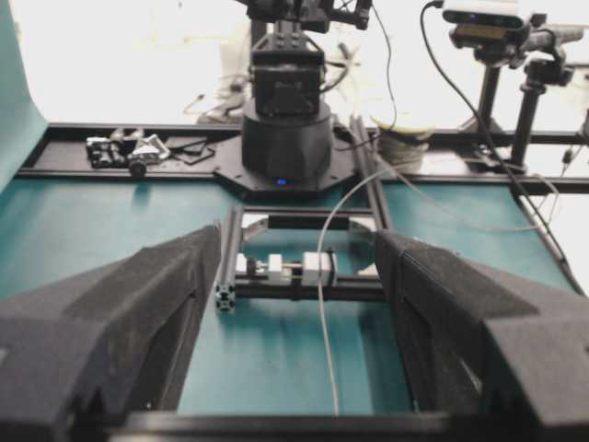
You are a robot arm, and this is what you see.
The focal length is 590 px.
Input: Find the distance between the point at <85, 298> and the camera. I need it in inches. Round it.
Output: 4 inches, roughly.
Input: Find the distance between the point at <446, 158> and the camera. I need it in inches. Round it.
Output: 34 inches, roughly.
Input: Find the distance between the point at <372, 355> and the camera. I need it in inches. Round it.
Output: 21 inches, roughly.
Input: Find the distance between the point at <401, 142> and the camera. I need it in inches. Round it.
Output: 32 inches, roughly.
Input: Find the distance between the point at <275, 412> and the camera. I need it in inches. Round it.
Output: 19 inches, roughly.
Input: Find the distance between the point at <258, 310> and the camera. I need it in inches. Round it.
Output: 23 inches, roughly.
